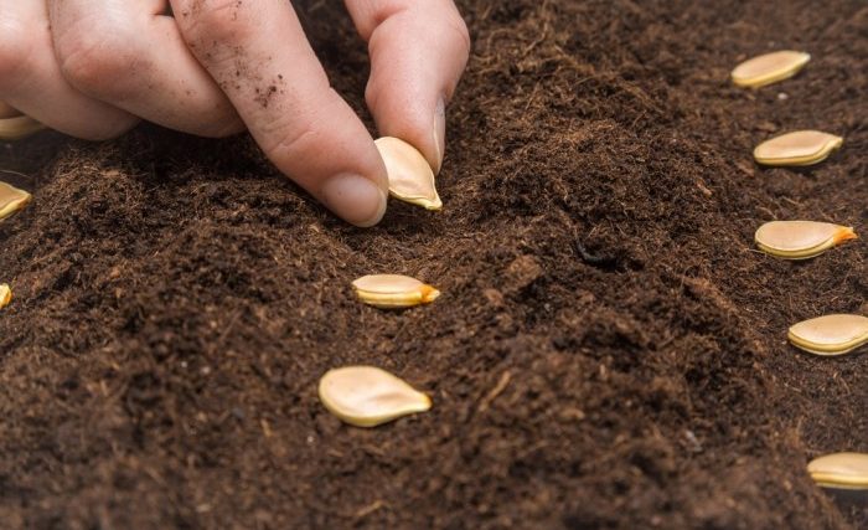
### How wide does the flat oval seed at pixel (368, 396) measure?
0.4 in

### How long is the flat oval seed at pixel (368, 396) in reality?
0.8 in

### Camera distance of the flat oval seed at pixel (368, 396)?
8.5 in

